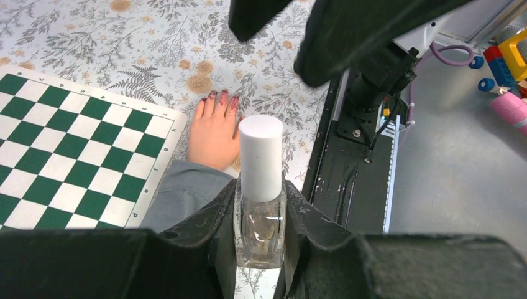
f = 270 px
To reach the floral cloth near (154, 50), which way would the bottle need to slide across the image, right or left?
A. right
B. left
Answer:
B
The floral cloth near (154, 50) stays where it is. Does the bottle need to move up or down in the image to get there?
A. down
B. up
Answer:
B
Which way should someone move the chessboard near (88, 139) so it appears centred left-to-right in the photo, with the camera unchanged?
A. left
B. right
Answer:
B
